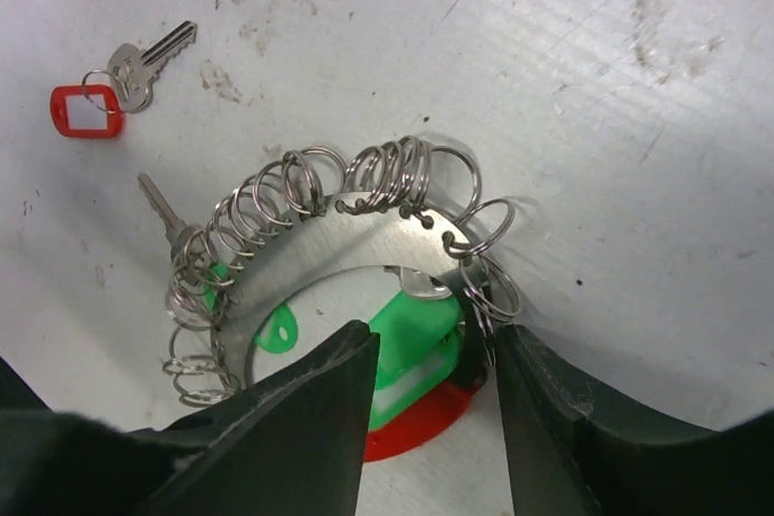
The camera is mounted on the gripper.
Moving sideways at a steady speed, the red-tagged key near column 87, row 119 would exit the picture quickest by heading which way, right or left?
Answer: left
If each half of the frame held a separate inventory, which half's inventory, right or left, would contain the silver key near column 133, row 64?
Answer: left
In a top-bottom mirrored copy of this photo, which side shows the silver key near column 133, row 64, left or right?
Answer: left
